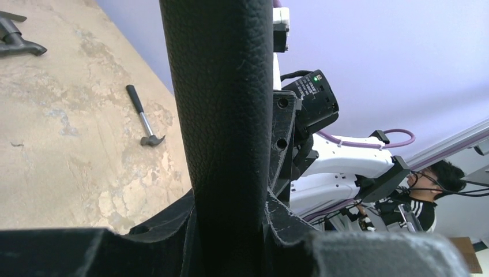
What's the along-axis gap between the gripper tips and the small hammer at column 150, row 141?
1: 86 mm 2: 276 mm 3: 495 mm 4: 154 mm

2: 276 mm

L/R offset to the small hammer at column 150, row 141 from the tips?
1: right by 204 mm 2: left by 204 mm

2: left by 204 mm

